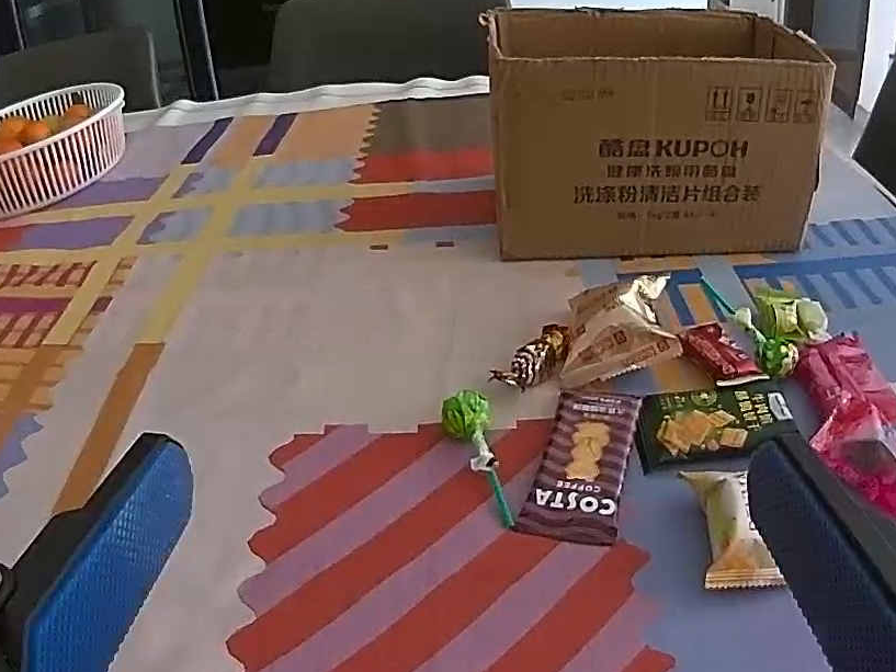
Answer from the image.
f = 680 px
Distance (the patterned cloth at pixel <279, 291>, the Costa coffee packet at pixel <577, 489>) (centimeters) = 26.6
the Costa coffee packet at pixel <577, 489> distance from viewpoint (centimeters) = 29.8
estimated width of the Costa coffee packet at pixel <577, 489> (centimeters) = 4.1
